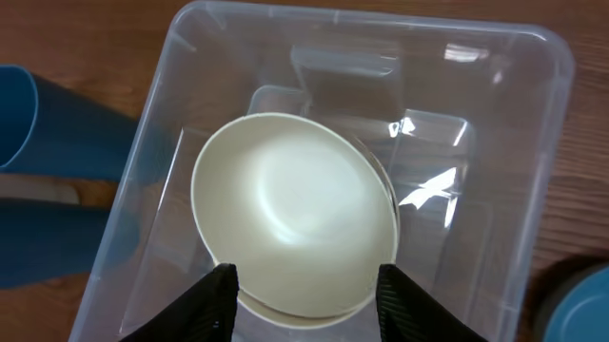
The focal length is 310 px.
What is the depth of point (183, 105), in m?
0.274
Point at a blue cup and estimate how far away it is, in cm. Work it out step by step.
Pixel: (67, 137)
Edges: (62, 176), (69, 90)
Span in pixels = √((69 - 62)² + (176 - 90)²) = 86 px
True span ≈ 7.8 cm
Depth = focal length × true span / span in pixels = 310 × 7.8 / 86 = 28.1 cm
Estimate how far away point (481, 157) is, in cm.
26.3
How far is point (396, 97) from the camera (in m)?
0.285
